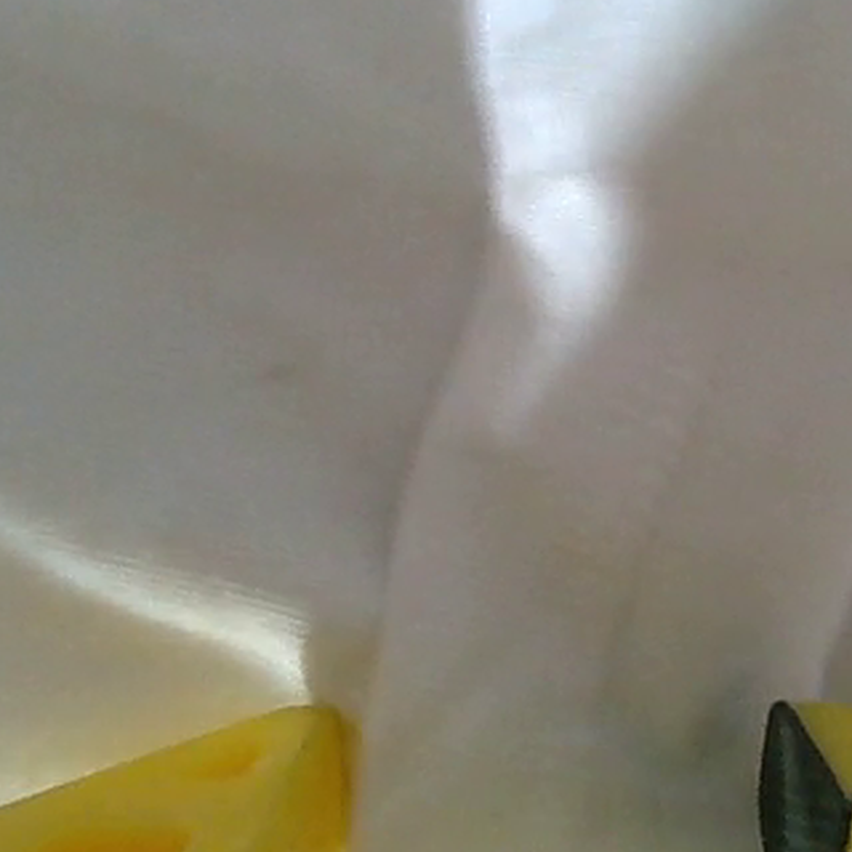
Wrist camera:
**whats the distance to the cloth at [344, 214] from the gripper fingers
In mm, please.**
About 52 mm

